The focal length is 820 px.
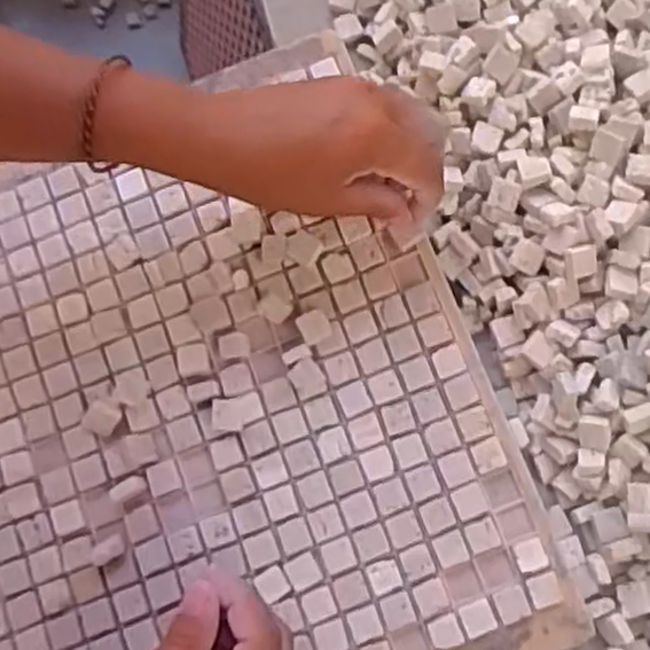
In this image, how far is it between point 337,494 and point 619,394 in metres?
0.15

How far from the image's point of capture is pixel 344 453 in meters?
0.41

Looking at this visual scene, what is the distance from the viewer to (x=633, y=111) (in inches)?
16.52

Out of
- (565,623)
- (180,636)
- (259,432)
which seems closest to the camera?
(180,636)

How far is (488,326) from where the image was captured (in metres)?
0.43

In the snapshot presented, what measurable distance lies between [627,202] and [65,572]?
13.29 inches

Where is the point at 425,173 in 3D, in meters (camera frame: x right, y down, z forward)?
(0.049, -0.072, 0.389)

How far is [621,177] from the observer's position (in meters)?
0.41

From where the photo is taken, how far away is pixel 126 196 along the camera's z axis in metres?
0.47

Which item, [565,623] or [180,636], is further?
[565,623]

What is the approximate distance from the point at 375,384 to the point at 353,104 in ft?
0.45

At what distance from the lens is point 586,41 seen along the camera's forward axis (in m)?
0.46

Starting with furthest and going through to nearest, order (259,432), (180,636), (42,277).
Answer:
(42,277), (259,432), (180,636)

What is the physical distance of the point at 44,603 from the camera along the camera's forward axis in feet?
1.38

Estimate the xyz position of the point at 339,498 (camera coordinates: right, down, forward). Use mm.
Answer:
(8, 86, 408)

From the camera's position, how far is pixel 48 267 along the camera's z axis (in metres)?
0.47

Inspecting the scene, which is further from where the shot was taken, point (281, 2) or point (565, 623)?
point (281, 2)

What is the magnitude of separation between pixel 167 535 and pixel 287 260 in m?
0.15

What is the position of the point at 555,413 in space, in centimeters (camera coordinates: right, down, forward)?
(11.7, 4.5, 40.7)

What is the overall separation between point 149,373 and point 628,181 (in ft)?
0.88

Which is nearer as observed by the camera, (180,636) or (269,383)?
(180,636)

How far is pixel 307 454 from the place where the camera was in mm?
416

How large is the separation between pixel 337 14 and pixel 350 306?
0.18 m
